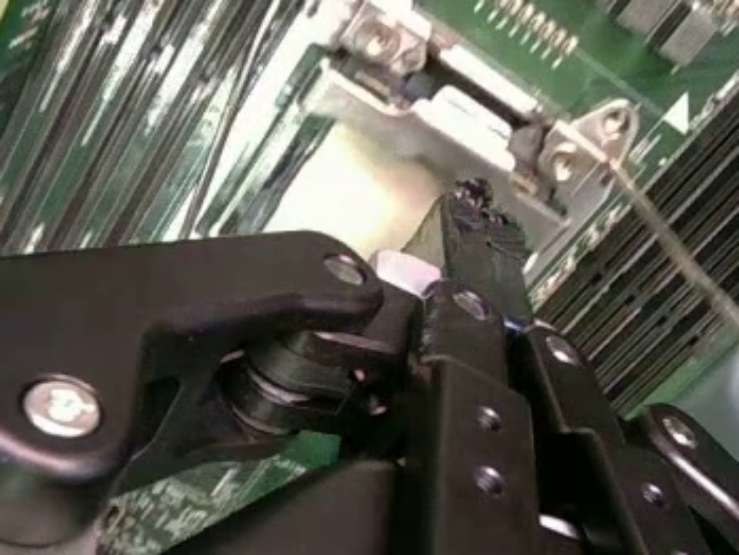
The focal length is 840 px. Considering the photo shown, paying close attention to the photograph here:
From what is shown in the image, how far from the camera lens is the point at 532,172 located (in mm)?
175

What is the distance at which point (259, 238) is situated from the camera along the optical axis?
0.111m

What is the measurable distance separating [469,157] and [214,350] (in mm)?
90

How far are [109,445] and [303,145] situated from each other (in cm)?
11.3

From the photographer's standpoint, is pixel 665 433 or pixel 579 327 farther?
pixel 579 327

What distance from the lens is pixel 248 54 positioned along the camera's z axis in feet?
0.552

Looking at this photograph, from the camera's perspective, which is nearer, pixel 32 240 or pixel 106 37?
pixel 106 37

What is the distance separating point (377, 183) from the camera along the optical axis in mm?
175

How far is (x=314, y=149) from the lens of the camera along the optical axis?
0.173 meters

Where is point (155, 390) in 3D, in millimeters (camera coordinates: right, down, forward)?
(-24, 13, 96)

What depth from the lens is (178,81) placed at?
0.562 ft

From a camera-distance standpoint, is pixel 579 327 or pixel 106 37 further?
pixel 579 327

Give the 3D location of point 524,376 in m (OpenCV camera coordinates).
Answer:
(0.022, 0.014, 0.119)

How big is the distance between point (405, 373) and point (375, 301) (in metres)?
0.011

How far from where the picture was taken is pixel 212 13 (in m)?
0.164

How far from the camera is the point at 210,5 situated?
0.163 metres

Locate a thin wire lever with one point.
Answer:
[682,267]

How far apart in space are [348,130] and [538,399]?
7.9 centimetres
